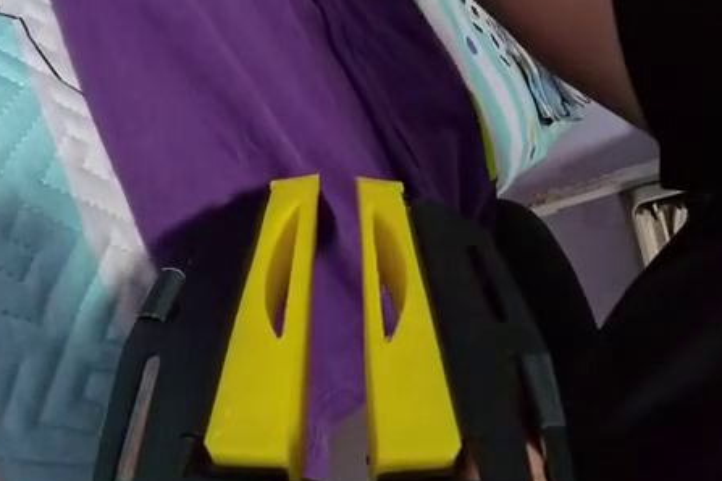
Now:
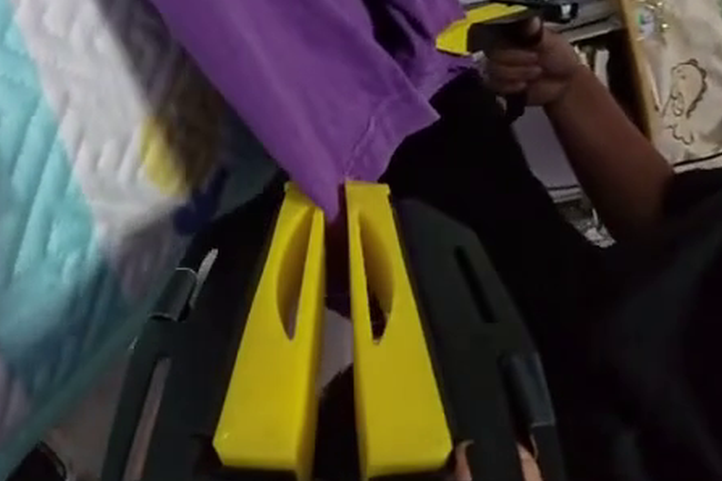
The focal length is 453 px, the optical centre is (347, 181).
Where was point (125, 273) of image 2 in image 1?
out of view
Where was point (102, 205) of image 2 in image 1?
hidden
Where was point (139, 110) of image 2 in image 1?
hidden
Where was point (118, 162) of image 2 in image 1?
hidden
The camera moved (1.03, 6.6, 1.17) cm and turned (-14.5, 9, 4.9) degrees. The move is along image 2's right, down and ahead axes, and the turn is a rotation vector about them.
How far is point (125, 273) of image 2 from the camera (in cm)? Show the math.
Same point in image 1: out of view, so can't triangulate
Estimated depth: about 15.1 cm
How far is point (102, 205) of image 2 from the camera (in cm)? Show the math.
Same point in image 1: hidden, so can't triangulate
Estimated depth: about 14.2 cm
